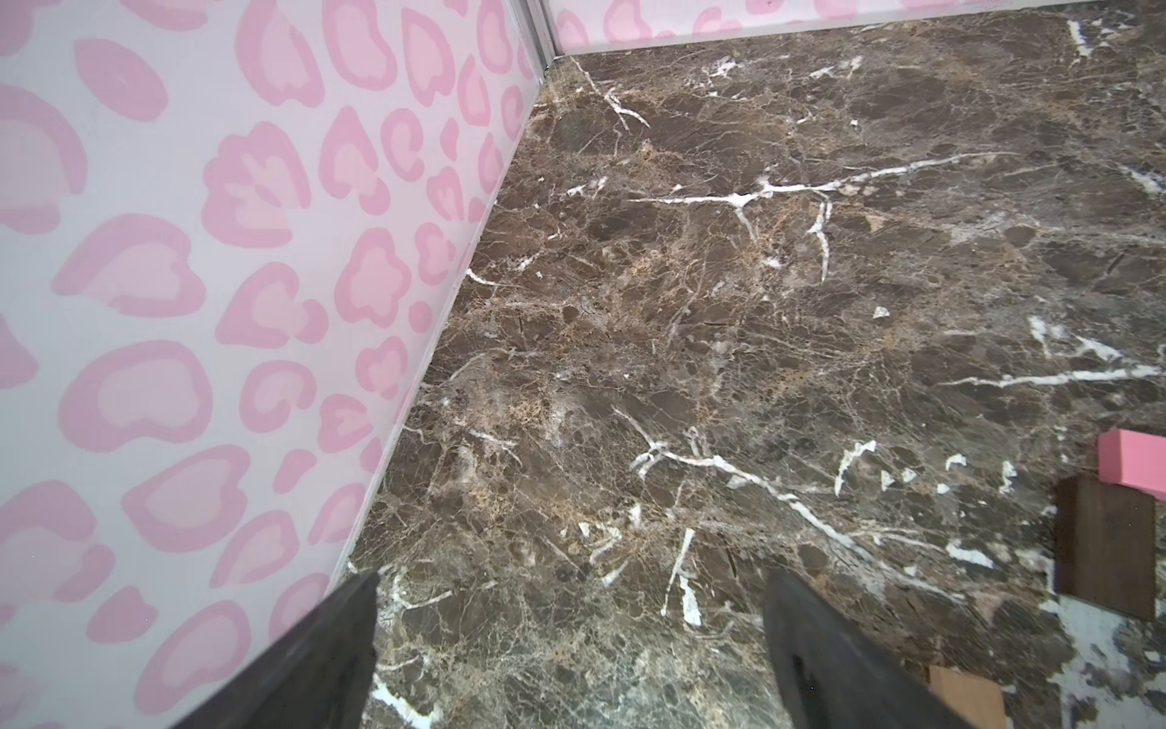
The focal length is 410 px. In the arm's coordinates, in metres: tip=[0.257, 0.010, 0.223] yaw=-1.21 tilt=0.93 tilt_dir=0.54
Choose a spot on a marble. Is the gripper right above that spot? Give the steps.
Marble: at (808, 317)
Where the gripper would land: (646, 575)
Offset right in the picture ≈ 0.138 m
Offset up in the picture ≈ 0.165 m
Picture right, in the arm's axes = (cos(yaw), sin(yaw)) = (cos(-1.21), sin(-1.21)) = (0.353, -0.936)
Picture up, in the arm's axes = (-sin(yaw), cos(yaw)) = (0.936, 0.353)
Move = offset right × picture right + offset up × picture up = 0.138 × (0.353, -0.936) + 0.165 × (0.936, 0.353) = (0.203, -0.071) m
Target = tip + move = (0.257, 0.010) + (0.203, -0.071) = (0.460, -0.061) m
Length of the move = √(0.203² + (-0.071)²) = 0.215 m
Lined up (within 0.02 m)? 0.215 ≥ 0.02, so no
